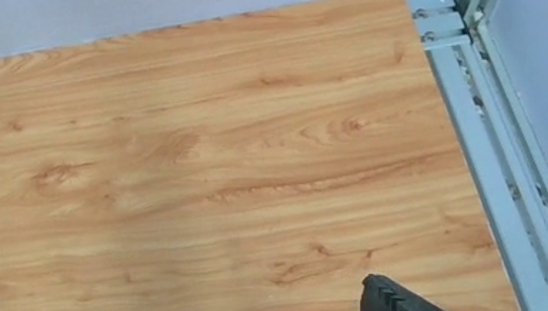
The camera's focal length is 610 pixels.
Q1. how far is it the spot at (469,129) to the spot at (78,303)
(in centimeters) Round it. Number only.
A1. 38

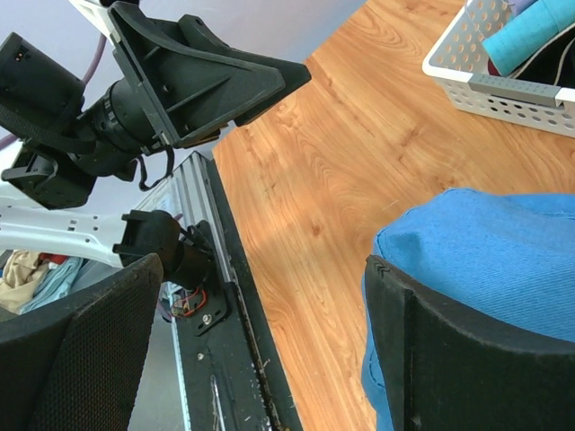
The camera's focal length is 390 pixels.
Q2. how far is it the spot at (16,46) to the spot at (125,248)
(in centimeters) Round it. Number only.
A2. 28

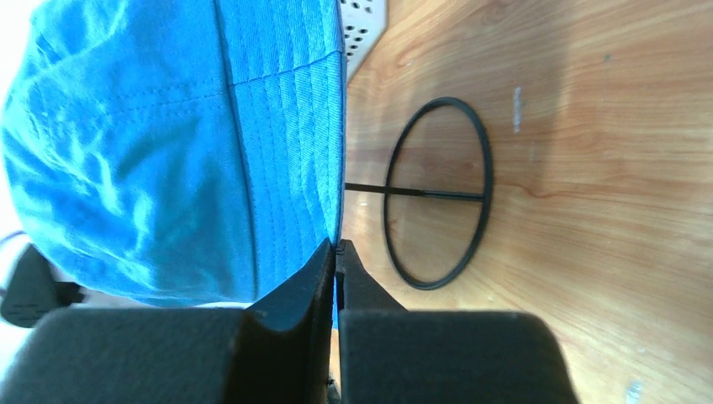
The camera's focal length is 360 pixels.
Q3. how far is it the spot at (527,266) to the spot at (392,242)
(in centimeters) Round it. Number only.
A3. 15

